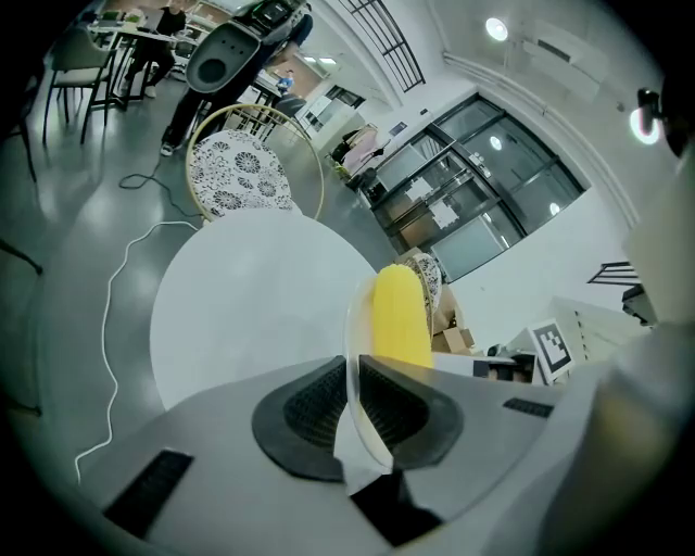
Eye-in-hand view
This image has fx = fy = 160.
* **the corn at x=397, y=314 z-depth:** 13.6 cm
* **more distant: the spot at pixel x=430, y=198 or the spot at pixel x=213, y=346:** the spot at pixel x=430, y=198
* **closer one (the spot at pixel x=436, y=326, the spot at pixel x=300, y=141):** the spot at pixel x=436, y=326
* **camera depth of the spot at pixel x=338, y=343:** 24.9 cm
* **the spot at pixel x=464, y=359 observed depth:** 13.2 cm
